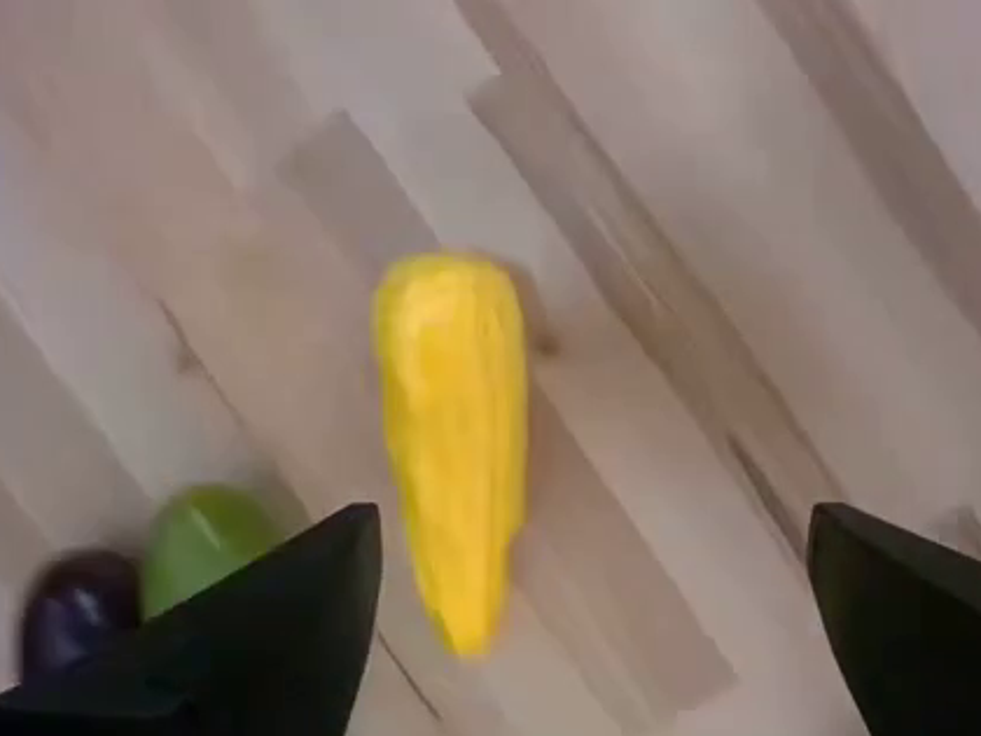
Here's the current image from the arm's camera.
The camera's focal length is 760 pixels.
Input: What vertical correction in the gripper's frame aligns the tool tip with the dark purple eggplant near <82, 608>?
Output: Down 8.4 cm.
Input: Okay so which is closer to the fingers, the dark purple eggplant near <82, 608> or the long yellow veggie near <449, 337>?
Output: The long yellow veggie.
